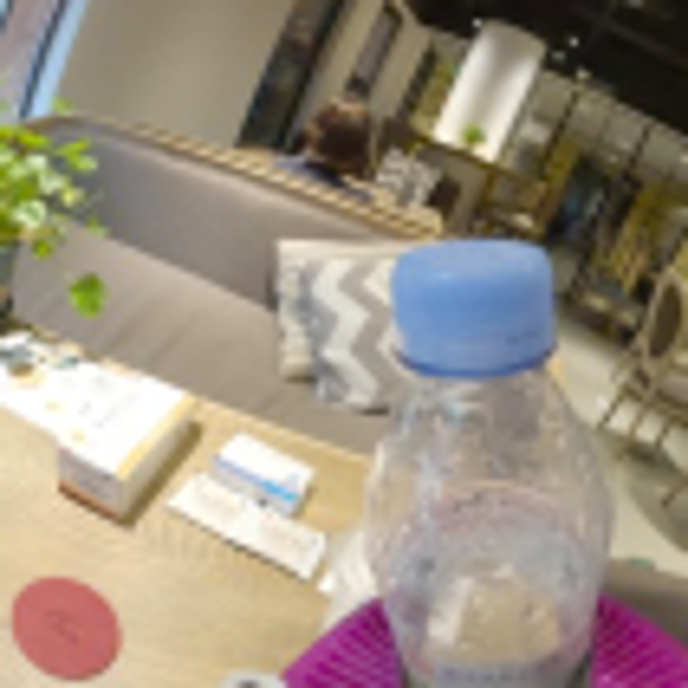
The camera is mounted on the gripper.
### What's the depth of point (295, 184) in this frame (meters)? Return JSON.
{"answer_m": 1.559}

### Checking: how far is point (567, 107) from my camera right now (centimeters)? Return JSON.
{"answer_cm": 554.4}

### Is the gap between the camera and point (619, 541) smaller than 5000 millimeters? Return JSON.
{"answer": true}

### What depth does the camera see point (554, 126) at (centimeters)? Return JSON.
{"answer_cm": 566.8}

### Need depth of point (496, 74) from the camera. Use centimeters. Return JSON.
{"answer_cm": 471.1}

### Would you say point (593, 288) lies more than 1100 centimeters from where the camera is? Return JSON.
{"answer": false}

